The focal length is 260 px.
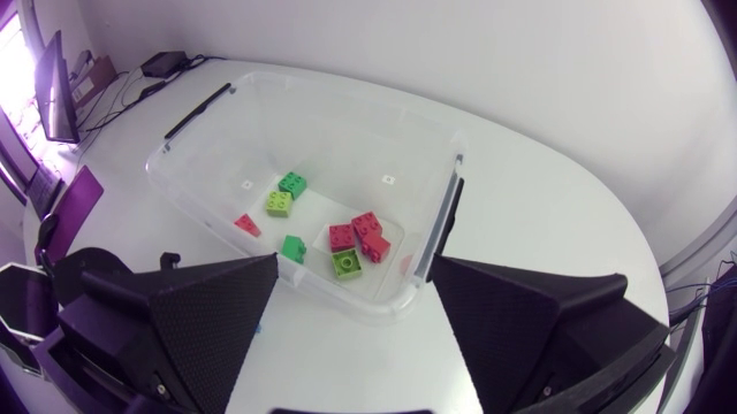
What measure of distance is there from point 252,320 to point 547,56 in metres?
0.58

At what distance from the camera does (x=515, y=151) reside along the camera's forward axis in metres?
0.47

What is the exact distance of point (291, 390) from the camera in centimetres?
23.7

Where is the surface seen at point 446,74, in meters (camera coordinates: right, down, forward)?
(0.191, -0.260, 0.504)

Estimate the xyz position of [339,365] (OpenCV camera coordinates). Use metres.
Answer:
(-0.022, 0.201, 0.259)

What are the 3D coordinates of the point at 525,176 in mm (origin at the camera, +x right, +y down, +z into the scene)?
(321, -33, 429)

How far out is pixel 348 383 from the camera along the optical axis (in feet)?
0.81

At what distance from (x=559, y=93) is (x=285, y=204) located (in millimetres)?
566

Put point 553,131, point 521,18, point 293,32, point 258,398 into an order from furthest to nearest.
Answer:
point 293,32 > point 553,131 > point 521,18 > point 258,398

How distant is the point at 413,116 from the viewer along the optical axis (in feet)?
0.79

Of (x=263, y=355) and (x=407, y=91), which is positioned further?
(x=407, y=91)

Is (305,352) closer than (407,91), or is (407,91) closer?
(305,352)

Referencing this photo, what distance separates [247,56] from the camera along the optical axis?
690 millimetres

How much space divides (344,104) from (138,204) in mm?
450

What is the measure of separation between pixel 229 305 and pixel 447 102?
603 millimetres

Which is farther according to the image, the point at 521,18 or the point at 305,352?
the point at 521,18

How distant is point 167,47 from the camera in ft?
2.57

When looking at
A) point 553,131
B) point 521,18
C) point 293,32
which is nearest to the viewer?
point 521,18

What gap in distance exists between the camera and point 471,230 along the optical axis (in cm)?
36.4

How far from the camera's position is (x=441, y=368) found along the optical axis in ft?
0.83

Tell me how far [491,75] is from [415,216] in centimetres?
36.4

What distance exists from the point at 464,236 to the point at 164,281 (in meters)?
0.37

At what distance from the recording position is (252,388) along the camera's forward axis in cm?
23.4
